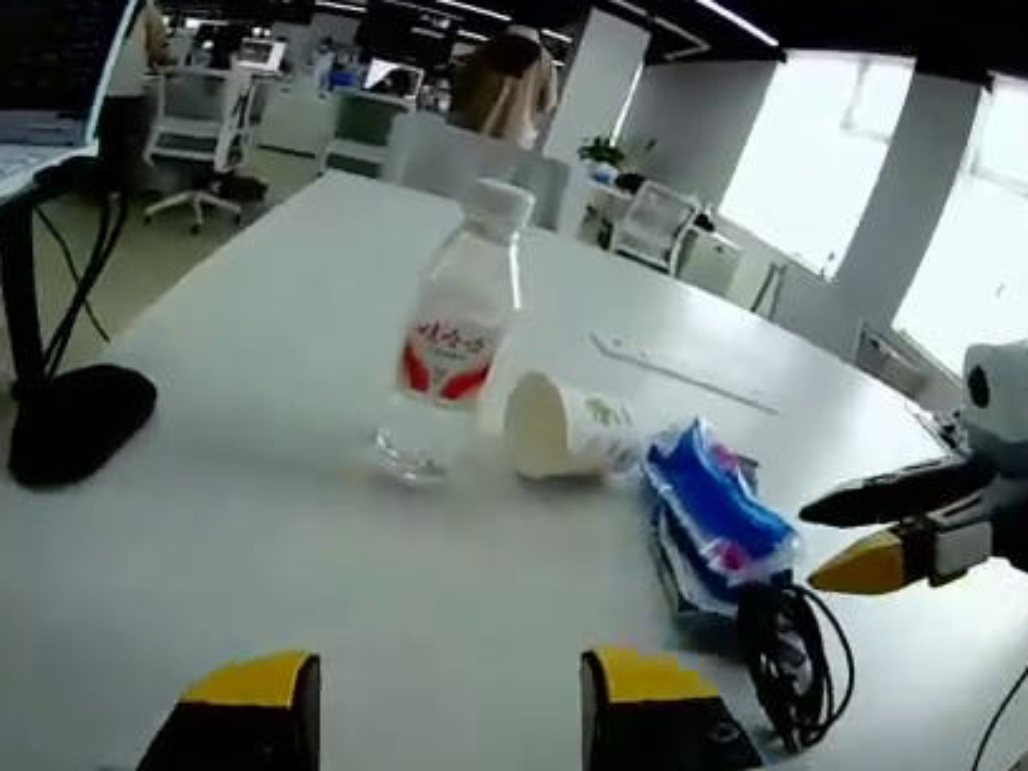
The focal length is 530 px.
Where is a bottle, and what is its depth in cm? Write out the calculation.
Pixel: (467, 303)
Opposite edges: (411, 315), (498, 347)
Size in the image = sqrt((498 - 411)^2 + (347 - 315)^2) = 93 px
True size ≈ 4.7 cm
Depth = focal length * true size / size in the image = 530 * 4.7 / 93 = 26.8 cm
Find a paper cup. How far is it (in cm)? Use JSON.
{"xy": [563, 429], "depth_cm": 31.9}
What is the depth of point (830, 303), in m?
2.70
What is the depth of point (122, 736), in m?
0.14
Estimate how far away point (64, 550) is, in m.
0.20
